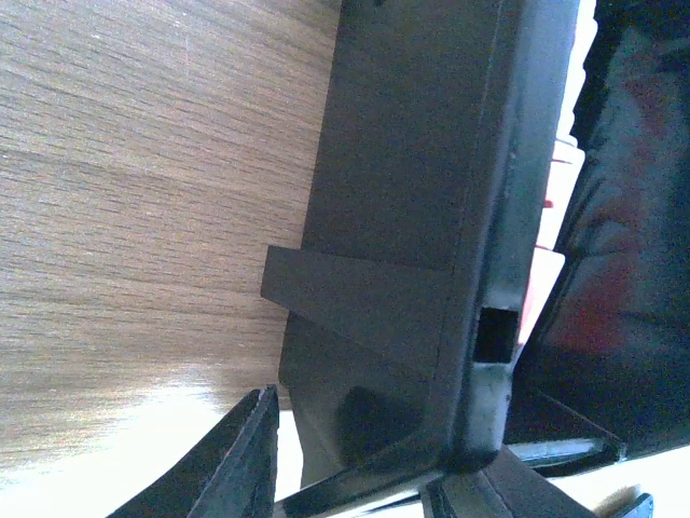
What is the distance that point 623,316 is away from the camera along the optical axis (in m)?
0.145

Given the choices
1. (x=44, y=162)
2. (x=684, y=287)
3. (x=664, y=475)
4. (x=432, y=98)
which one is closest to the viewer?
(x=432, y=98)

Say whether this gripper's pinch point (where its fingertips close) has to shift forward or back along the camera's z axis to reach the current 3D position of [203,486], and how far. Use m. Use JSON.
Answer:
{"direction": "back", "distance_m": 0.038}

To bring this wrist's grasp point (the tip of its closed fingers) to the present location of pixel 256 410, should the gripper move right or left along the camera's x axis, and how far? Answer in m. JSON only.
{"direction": "left", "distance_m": 0.018}

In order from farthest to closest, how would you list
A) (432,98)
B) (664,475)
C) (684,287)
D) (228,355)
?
(664,475), (684,287), (228,355), (432,98)

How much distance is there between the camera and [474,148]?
0.183 feet

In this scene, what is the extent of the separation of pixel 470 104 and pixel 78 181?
8.6 cm

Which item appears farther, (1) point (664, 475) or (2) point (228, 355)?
(1) point (664, 475)

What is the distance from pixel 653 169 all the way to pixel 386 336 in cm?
14.0

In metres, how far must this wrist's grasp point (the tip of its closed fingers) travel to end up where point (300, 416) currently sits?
0.017

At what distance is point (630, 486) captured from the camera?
235 mm

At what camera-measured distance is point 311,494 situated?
3.42 inches

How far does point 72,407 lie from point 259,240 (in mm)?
60

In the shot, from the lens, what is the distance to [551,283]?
15.7cm

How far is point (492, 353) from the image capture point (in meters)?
0.054

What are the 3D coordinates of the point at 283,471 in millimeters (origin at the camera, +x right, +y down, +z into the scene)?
(-18, 63, 127)

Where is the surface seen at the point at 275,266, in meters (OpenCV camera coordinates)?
(-0.018, 0.001, 0.111)

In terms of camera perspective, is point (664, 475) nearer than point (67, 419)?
No

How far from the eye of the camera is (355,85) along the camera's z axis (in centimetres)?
10.4

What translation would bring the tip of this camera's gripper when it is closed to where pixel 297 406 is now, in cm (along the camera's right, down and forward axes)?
(-1.3, 0.3, 1.4)

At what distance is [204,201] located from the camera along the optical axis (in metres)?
0.110

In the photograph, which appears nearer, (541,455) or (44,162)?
(44,162)

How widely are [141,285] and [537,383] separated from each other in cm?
14.0

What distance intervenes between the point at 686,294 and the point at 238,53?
0.156 metres

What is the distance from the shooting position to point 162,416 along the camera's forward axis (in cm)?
10.9

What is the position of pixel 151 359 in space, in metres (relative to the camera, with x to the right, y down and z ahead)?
(-0.049, 0.024, 0.107)

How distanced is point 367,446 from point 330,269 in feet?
0.109
